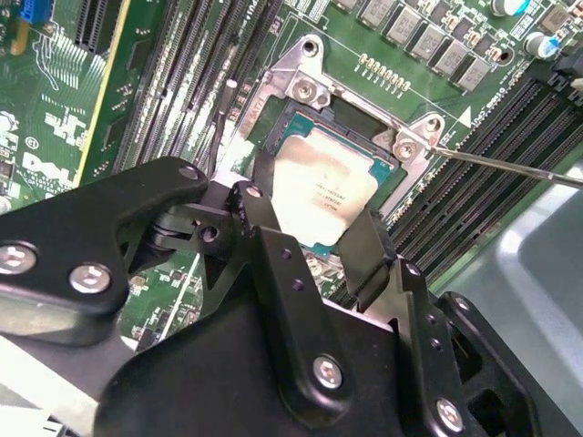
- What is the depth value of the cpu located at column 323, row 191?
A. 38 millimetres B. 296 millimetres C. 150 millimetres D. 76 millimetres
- C
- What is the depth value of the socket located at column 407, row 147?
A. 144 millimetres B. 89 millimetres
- A
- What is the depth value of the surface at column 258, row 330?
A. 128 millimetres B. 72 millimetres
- B
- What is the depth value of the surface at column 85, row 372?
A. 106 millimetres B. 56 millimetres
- B
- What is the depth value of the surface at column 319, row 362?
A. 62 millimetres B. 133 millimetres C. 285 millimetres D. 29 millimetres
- A
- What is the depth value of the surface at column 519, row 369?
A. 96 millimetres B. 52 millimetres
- A
